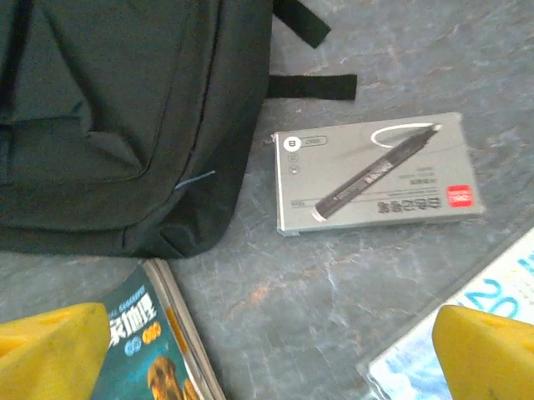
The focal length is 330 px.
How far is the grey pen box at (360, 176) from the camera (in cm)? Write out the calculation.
Actual span ≈ 14.6 cm
Endpoints: (276, 185), (469, 165)
Span in pixels = sqrt((469 - 276)^2 + (185 - 165)^2) = 194 px
Depth = focal length * actual span / span in pixels = 330 * 14.6 / 194 = 24.8 cm
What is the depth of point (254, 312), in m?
0.267
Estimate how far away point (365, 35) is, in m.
0.336
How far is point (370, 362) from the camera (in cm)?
24.3
